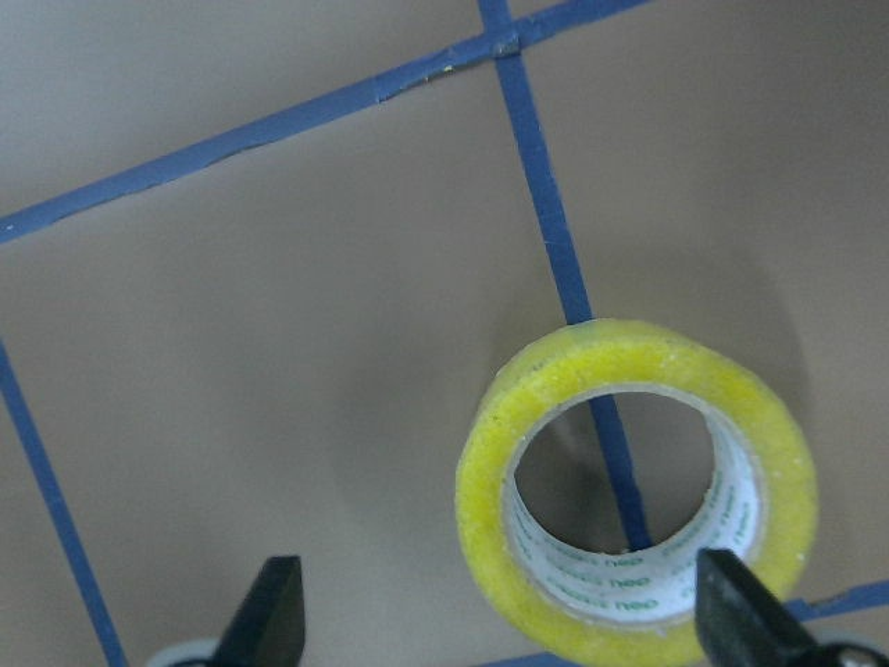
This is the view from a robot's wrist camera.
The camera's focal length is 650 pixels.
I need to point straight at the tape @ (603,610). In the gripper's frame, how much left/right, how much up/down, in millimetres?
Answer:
right by 42 and down by 44
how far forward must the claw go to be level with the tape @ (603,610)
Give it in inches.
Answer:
2.2
